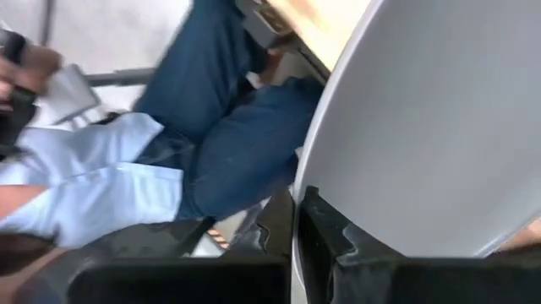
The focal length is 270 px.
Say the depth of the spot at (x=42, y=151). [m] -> 0.508 metres.
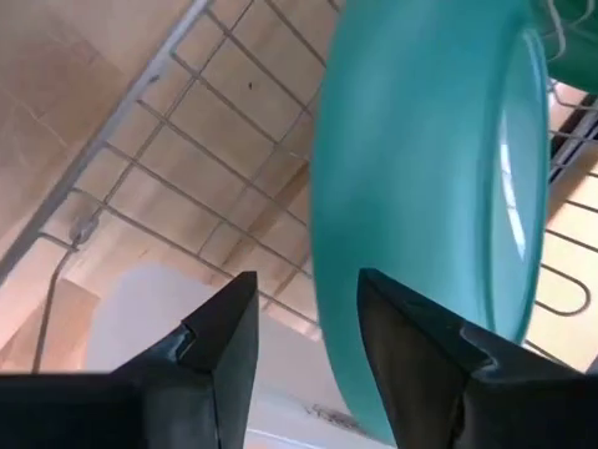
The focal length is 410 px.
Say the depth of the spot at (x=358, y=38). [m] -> 0.117 metres.
